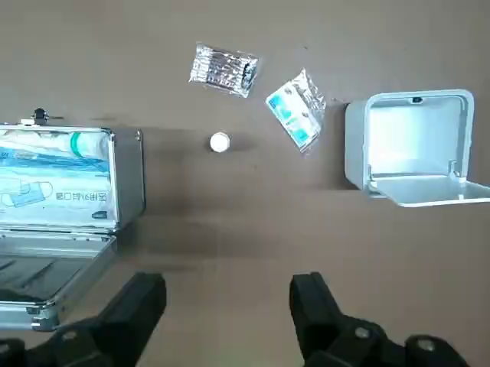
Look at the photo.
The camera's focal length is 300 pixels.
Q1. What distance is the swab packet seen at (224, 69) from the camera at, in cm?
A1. roughly 50.9 cm

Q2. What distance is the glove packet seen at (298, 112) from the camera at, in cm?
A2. roughly 52.0 cm

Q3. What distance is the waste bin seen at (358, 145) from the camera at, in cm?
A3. roughly 44.4 cm

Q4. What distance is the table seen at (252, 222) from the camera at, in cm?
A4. roughly 56.7 cm

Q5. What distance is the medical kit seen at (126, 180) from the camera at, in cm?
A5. roughly 48.5 cm

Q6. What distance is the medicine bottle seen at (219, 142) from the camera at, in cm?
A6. roughly 47.4 cm

